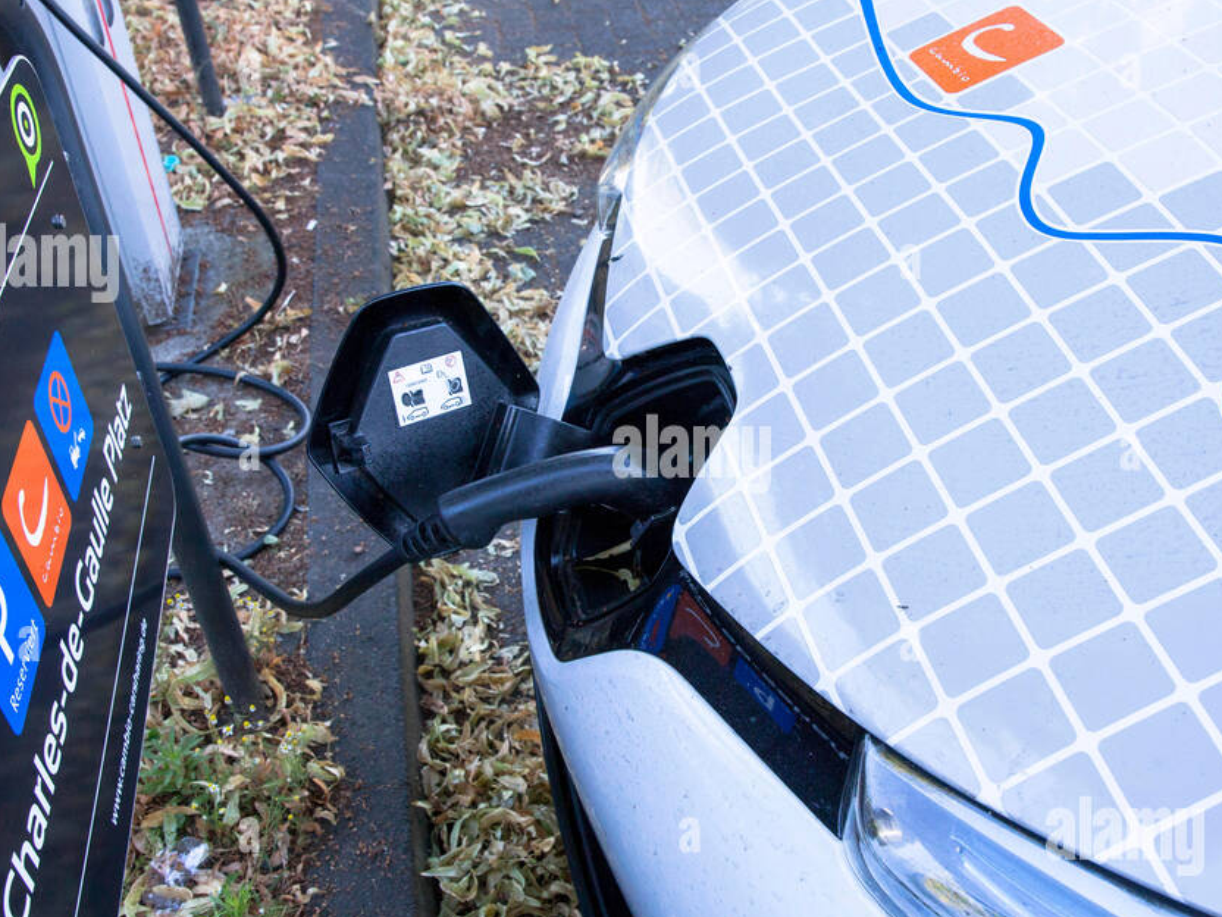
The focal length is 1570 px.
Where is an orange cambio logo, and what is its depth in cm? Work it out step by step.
Location: (35, 513)
Edges: (24, 422), (49, 604)
Size in the image = √((49 − 24)² + (604 − 422)²) = 184 px
True size ≈ 10.7 cm
Distance = focal length × true size / size in the image = 1570 × 10.7 / 184 = 91.3 cm
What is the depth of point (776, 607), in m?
0.942
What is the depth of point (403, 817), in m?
1.319
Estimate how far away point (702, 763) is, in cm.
94.6
